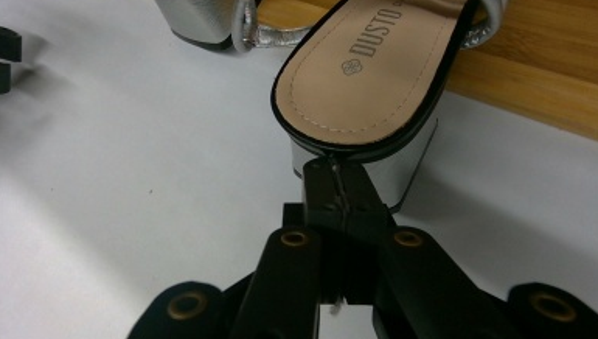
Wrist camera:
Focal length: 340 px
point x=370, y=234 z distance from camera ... 76 millimetres.
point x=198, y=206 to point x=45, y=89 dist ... 180 millimetres.
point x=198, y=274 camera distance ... 181 millimetres.
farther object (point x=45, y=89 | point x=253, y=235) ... Point x=45, y=89.
